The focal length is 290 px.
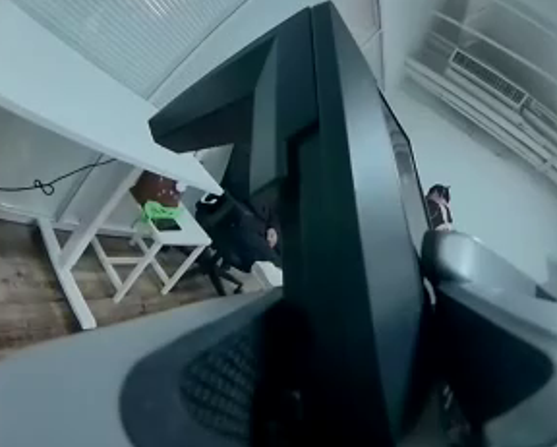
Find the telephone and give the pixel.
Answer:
[329,285]

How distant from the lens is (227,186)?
1797 millimetres

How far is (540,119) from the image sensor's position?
2130 mm

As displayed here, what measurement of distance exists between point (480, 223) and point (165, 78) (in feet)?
10.54

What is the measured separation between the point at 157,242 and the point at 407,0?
2.48m

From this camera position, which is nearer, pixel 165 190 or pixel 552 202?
pixel 165 190

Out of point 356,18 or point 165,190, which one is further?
point 356,18

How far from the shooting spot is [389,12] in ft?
5.79

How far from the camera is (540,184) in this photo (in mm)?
2536

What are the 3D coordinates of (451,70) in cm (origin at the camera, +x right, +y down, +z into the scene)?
(174.8, -153.3, 233.6)

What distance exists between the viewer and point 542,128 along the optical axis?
2.12 meters

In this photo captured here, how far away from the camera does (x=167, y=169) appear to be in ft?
2.60

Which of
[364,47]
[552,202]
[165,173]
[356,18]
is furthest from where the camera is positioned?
[552,202]

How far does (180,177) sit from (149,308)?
3.149 ft

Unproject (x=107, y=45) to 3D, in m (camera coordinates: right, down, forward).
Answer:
(-0.676, -0.603, 0.928)

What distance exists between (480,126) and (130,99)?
126.68 inches

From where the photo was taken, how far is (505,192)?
267.9cm

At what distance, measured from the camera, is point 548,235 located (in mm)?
2503
